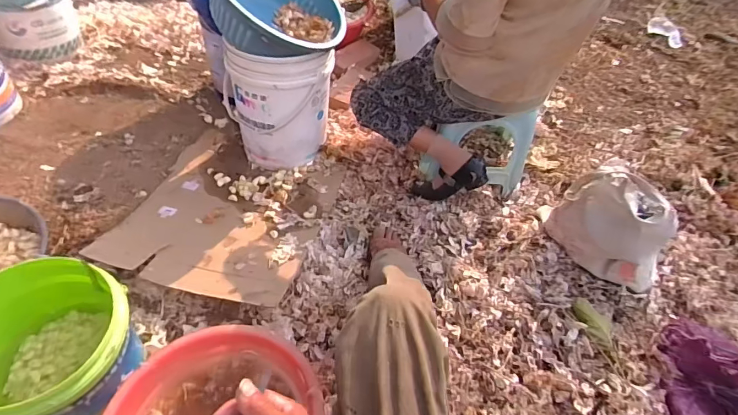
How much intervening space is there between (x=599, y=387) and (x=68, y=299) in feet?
3.557

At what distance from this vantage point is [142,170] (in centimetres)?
134.5

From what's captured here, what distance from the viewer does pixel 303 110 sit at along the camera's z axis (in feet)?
4.001

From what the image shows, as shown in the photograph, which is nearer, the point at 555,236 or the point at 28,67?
the point at 555,236

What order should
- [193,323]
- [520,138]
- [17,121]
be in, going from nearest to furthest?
1. [193,323]
2. [520,138]
3. [17,121]

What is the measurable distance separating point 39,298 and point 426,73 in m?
1.010

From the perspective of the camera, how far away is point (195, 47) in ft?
6.114

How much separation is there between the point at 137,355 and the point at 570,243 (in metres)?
1.029

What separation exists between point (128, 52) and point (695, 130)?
2.246 metres

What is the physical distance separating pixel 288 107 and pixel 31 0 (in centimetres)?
114.3

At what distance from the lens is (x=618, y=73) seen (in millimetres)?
2014

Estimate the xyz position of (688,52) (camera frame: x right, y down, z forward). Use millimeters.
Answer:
(1642, -801, 2217)

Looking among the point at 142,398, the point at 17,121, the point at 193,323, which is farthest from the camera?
the point at 17,121

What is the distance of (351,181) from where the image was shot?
4.413 feet

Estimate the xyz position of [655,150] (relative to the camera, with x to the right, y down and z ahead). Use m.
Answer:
(0.904, -0.180, 1.361)

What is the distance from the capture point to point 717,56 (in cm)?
220.5

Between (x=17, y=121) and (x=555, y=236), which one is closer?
(x=555, y=236)

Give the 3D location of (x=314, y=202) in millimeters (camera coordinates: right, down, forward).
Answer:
(-159, -14, 1260)

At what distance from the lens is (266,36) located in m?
1.042

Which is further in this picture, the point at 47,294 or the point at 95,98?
the point at 95,98

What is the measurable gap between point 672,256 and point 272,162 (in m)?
1.101

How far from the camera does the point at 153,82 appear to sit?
165.9cm

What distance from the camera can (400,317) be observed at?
1.778 ft
